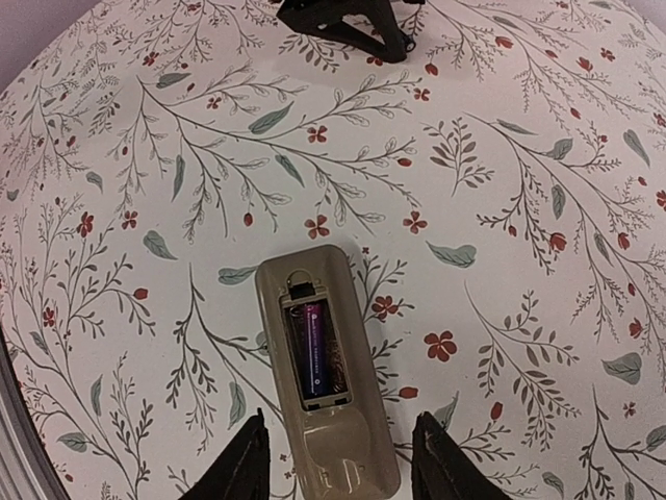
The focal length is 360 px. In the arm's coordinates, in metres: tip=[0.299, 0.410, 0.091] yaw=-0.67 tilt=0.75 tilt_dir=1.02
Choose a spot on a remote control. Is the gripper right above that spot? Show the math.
Remote control: pixel (328, 439)
Where the gripper would land: (353, 403)
Gap right in the image ≈ -0.012 m
Gap up in the image ≈ -0.017 m
Image right, in the arm's axes = (cos(yaw), sin(yaw)) = (cos(-0.67), sin(-0.67)) = (0.784, -0.621)
Image up, in the arm's axes = (-sin(yaw), cos(yaw)) = (0.621, 0.784)
Move = gap right × image right + gap up × image up = -0.012 × (0.784, -0.621) + (-0.017) × (0.621, 0.784) = (-0.020, -0.006) m
New position = tip + move = (0.299, 0.410) + (-0.020, -0.006) = (0.279, 0.404) m
Length of the move = √((-0.020)² + (-0.006)²) = 0.021 m
Lined up (within 0.02 m)? 0.021 ≥ 0.02, so no
